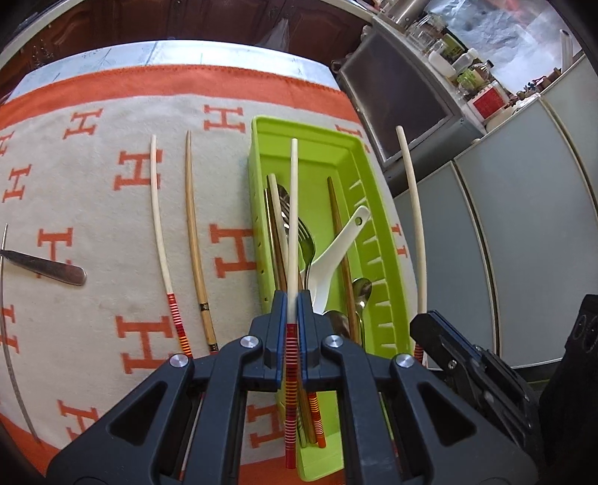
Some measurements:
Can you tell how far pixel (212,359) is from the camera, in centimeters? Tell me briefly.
7.3 cm or so.
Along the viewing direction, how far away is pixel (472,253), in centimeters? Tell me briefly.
Its depth is about 42.3 cm.
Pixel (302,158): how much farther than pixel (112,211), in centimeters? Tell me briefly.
Roughly 8.5 cm farther from the camera.
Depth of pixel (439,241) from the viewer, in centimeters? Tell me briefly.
About 51.6 cm from the camera.
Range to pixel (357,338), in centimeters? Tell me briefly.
The depth is 17.2 cm.
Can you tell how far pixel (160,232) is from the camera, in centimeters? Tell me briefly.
Around 15.8 cm.
